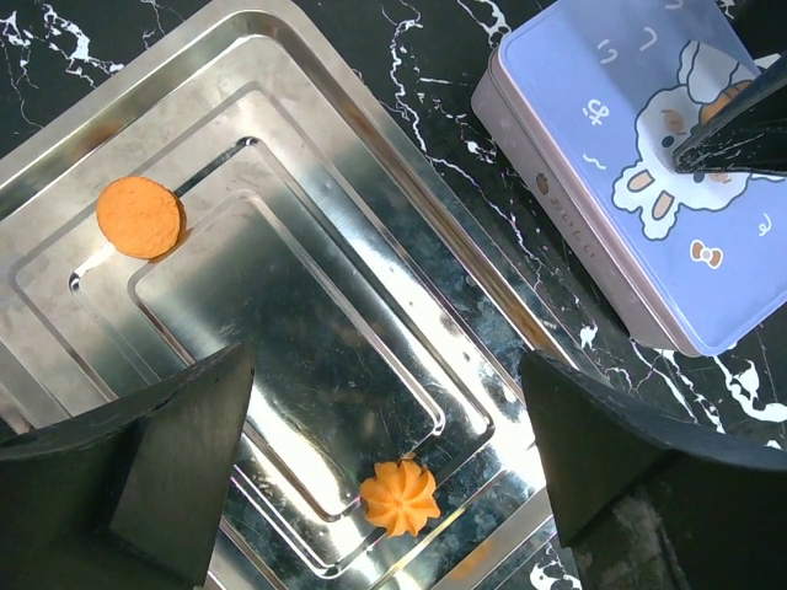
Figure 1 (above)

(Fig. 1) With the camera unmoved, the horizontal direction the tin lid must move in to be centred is left.
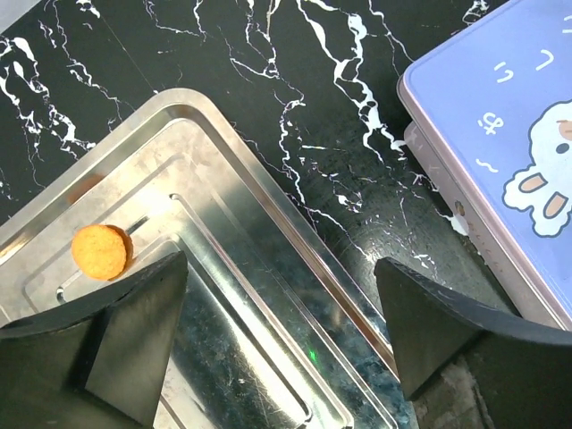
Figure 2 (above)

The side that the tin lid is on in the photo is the right.
